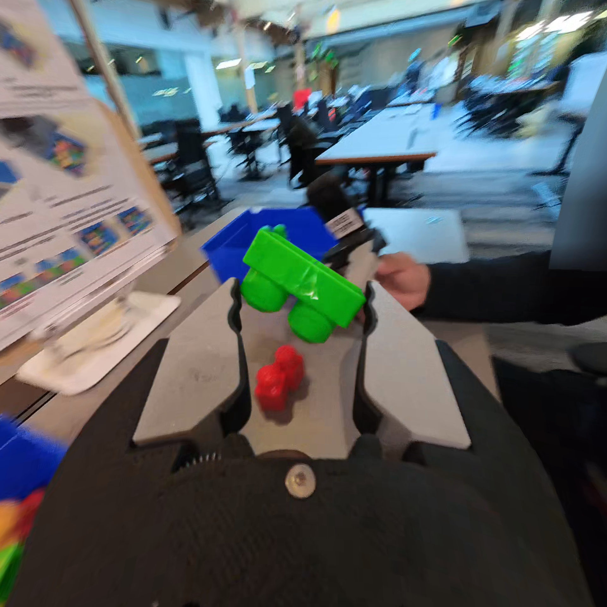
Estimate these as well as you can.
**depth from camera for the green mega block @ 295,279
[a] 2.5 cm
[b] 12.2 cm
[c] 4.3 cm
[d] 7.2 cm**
b

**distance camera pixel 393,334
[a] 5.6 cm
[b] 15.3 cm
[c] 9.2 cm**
c

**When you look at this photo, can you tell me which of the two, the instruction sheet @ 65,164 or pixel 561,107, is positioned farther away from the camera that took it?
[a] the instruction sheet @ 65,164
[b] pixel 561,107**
b

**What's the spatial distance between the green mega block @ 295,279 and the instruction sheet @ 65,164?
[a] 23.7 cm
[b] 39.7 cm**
b

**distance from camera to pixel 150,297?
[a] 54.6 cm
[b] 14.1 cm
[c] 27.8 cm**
a

